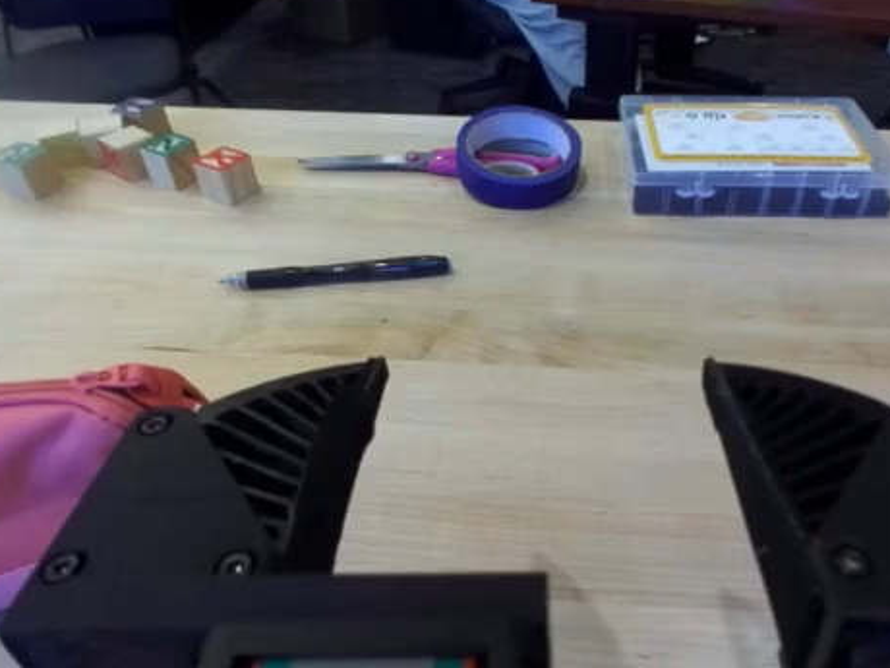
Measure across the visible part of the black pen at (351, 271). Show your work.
Real size ~ 14.6 cm
Edges: (221, 282), (449, 264)
Apparent size = sqrt((449 - 221)**2 + (282 - 264)**2) = 229 px
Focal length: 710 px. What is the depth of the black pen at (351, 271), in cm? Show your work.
Distance = focal length * real size / apparent size = 710 * 14.6 / 229 = 45.3 cm
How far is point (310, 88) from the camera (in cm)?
283.3
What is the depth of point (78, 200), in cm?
53.5
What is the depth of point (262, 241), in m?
0.50
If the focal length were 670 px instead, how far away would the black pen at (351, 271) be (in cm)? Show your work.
Distance = focal length * real size / apparent size = 670 * 14.6 / 229 = 42.7 cm
